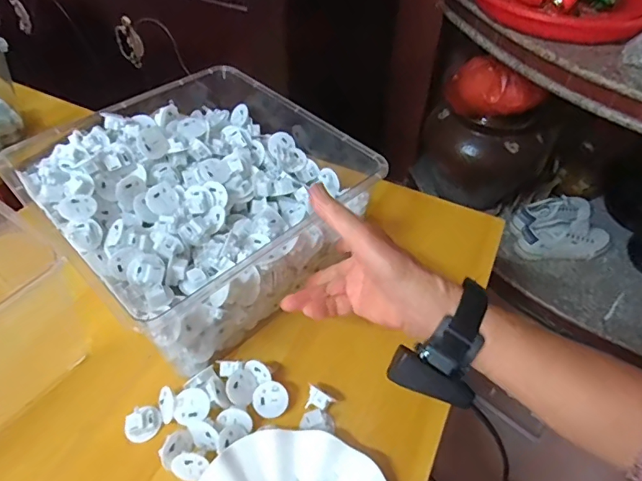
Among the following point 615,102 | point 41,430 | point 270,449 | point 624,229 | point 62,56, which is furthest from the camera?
point 624,229

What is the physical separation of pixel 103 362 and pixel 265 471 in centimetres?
21.5

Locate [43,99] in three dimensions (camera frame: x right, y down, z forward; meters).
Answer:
(-0.472, -0.240, 0.809)

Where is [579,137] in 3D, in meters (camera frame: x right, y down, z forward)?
(0.688, -0.273, 1.225)

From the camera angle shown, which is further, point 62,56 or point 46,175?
point 62,56

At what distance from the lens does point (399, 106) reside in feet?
4.372

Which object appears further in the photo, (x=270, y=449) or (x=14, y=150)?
(x=14, y=150)

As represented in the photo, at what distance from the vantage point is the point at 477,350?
1.173ft

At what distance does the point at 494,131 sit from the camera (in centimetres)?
109.1

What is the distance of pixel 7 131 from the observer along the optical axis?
2.394 feet

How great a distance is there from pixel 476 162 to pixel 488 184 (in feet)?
0.290

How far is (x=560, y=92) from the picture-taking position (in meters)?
0.830

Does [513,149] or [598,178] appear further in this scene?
[598,178]

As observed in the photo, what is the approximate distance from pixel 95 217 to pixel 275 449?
283 mm

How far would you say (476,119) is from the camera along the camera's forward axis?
1109 mm

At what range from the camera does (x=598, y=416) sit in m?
0.332

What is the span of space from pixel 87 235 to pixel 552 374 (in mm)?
417

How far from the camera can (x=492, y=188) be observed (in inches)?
47.69

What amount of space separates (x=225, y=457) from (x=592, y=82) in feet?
2.626

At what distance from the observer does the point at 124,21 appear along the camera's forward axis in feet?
2.670

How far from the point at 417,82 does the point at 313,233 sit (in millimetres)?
928

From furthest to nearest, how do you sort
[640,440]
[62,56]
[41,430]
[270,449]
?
1. [62,56]
2. [41,430]
3. [270,449]
4. [640,440]

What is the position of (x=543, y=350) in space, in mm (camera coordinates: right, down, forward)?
(168, 83, 349)
